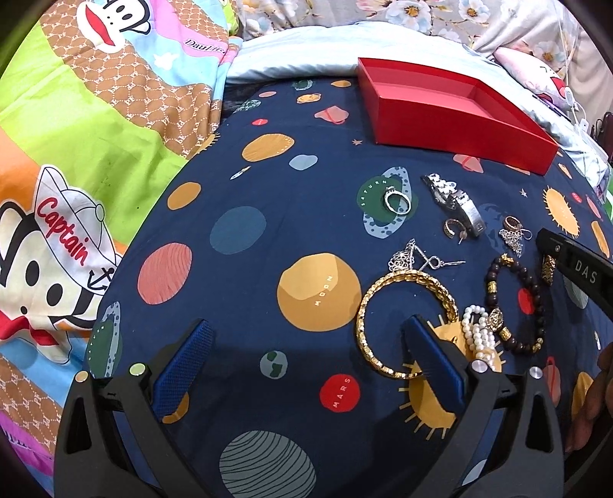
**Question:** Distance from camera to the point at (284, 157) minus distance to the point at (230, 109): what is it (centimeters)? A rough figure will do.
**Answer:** -23

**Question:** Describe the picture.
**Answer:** An open gripper is over a dark blue, planet-patterned cloth with assorted jewelry and an open red box on it, surrounded by colorful bedding.

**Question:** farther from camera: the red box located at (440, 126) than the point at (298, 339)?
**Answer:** Yes.

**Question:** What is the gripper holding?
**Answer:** The gripper isn't holding anything; its jaws are open.

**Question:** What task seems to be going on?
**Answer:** Probably putting jewelry into a box.

